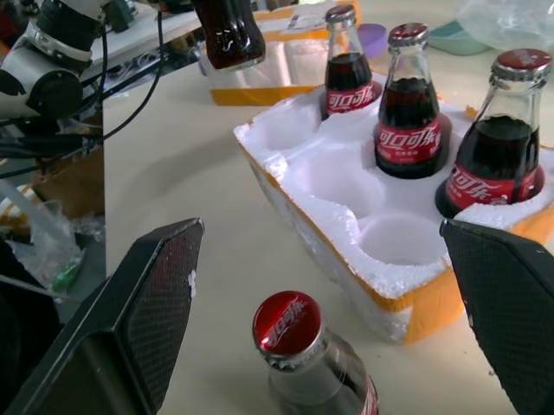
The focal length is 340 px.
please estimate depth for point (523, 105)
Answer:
It's 18.1 cm away.
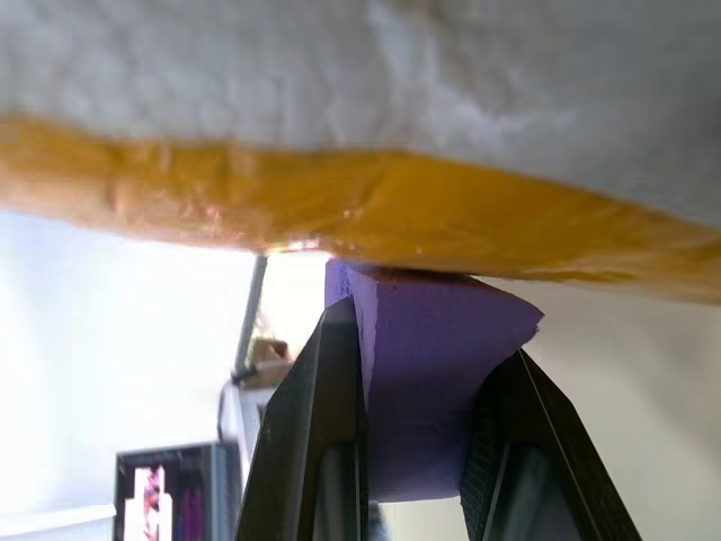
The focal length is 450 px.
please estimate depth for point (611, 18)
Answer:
It's 4.6 cm away.
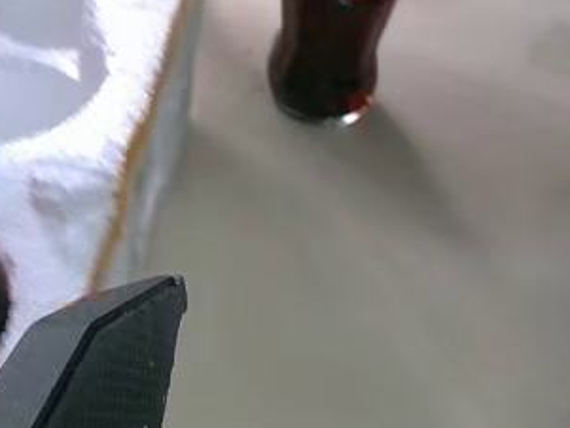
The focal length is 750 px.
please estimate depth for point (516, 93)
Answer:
It's 41.0 cm away.
